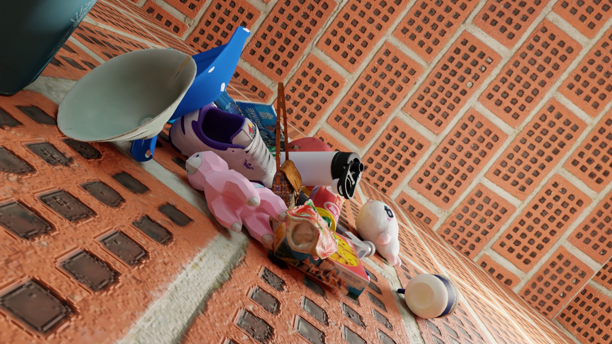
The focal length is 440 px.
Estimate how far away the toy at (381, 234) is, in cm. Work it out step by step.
Edge pixels: (355, 218), (401, 262)
Real size ~ 15.8 cm
Apparent size = sqrt((401 - 355)**2 + (262 - 218)**2) = 64 px
Distance = focal length * real size / apparent size = 440 * 15.8 / 64 = 108.6 cm
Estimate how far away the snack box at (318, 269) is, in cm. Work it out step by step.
Edge pixels: (275, 228), (370, 280)
Real size ~ 16.8 cm
Apparent size = sqrt((370 - 275)**2 + (280 - 228)**2) = 108 px
Distance = focal length * real size / apparent size = 440 * 16.8 / 108 = 68.4 cm
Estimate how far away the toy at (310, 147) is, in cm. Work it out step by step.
Edge pixels: (301, 138), (301, 202)
Real size ~ 14.8 cm
Apparent size = 202 - 138 = 64 px
Distance = focal length * real size / apparent size = 440 * 14.8 / 64 = 101.8 cm
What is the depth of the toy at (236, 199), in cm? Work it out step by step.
Edge pixels: (187, 158), (282, 220)
Real size ~ 15.8 cm
Apparent size = sqrt((282 - 187)**2 + (220 - 158)**2) = 113 px
Distance = focal length * real size / apparent size = 440 * 15.8 / 113 = 61.5 cm
